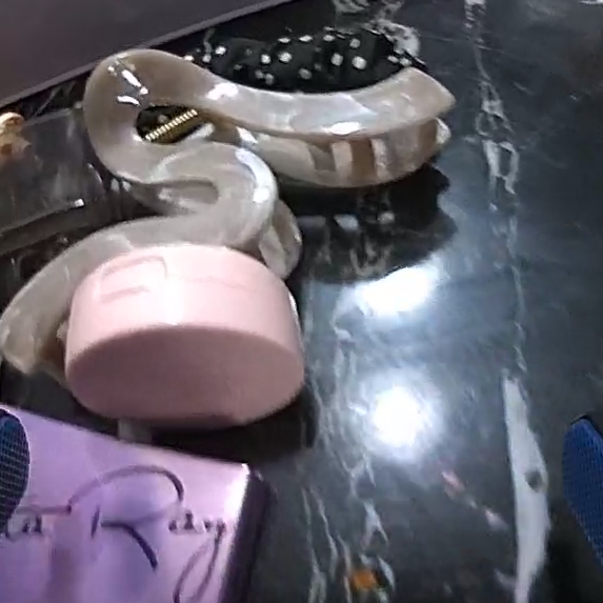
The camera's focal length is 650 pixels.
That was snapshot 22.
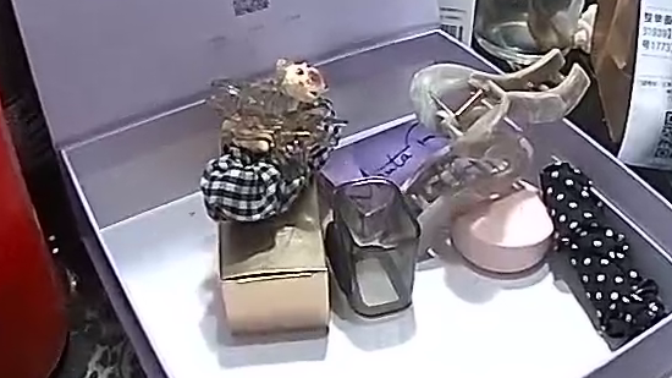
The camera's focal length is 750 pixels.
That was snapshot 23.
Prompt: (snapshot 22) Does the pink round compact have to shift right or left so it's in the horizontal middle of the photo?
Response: right

